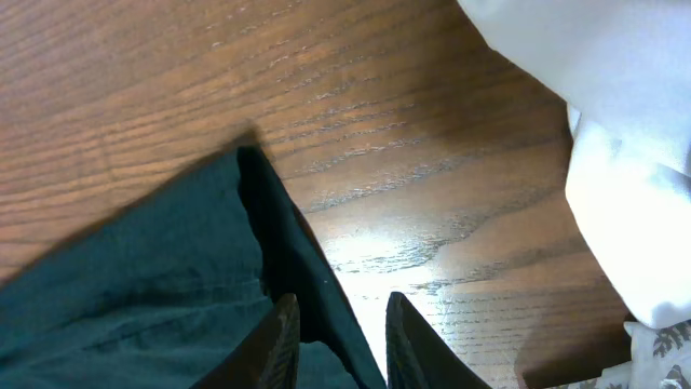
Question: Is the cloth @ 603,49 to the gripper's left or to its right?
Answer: Right

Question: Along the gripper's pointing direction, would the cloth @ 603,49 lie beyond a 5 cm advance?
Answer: No

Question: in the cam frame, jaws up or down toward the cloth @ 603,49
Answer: Up

